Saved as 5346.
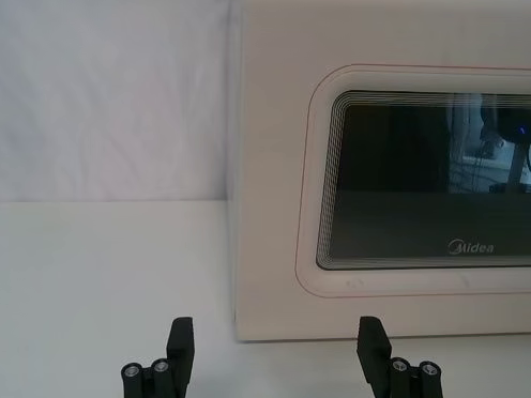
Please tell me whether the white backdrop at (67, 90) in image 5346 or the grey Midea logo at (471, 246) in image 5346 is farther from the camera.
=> The white backdrop.
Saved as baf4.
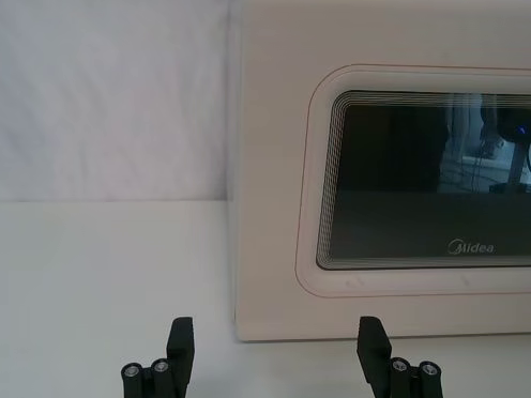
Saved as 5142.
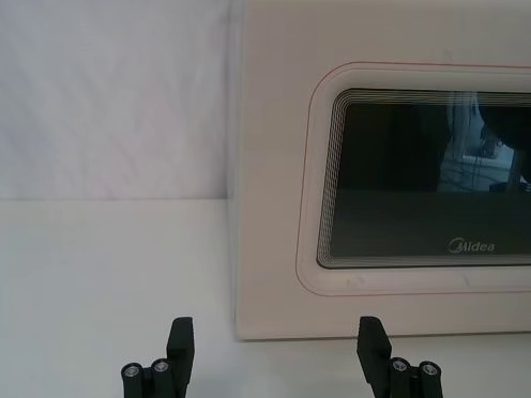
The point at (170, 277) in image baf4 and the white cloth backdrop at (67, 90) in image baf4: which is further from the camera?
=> The white cloth backdrop at (67, 90) in image baf4.
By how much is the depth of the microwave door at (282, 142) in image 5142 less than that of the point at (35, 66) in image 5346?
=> 221 mm.
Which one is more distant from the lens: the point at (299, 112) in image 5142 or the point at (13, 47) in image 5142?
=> The point at (13, 47) in image 5142.
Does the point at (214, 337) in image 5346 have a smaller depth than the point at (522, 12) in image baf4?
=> Nope.
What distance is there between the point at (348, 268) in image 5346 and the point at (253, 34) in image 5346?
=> ~169 mm.
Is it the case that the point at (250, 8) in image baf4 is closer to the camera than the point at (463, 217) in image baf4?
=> Yep.
